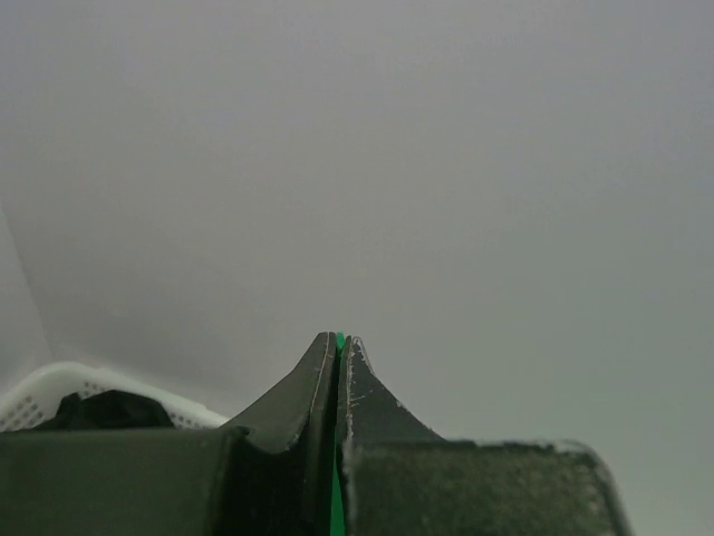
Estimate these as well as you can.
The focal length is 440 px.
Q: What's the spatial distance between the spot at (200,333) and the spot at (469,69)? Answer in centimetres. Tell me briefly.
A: Straight-line distance, the spot at (200,333) to the spot at (469,69): 34.1 centimetres.
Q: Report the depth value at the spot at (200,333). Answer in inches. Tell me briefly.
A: The spot at (200,333) is at a depth of 17.0 inches.
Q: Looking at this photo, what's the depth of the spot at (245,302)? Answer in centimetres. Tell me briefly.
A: The spot at (245,302) has a depth from the camera of 39.0 centimetres.
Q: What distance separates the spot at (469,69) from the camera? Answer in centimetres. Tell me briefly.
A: The spot at (469,69) sits 23.9 centimetres from the camera.
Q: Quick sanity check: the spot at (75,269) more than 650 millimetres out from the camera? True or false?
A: False.
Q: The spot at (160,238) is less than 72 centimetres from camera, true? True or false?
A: True.
